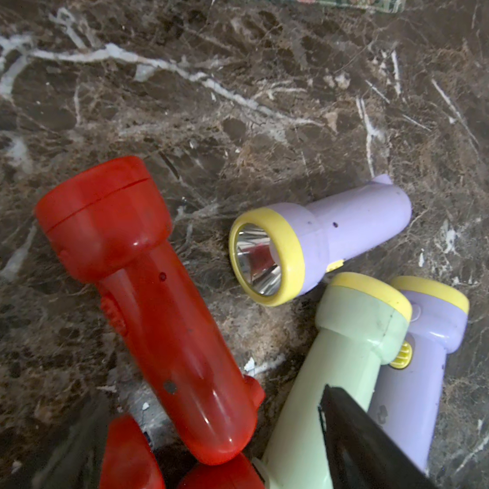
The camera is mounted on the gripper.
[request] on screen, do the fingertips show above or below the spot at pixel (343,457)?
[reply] The fingertips appear above the spot at pixel (343,457) in the image.
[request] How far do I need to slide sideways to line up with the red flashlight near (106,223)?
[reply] My estimate is 37 mm left.
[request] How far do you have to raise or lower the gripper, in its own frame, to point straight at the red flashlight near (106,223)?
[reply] The red flashlight near (106,223) is 45 mm up.
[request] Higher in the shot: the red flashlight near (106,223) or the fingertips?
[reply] In the shot, the red flashlight near (106,223) appears higher than the fingertips.
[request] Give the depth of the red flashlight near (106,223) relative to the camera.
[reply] 104 mm, roughly.
